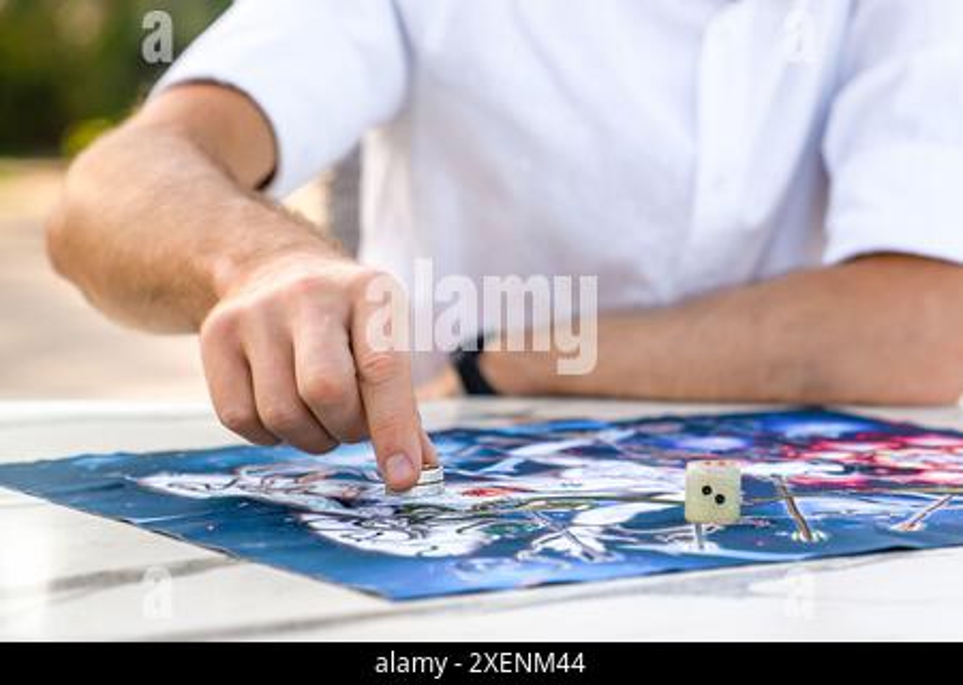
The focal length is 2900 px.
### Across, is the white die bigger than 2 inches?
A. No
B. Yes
A

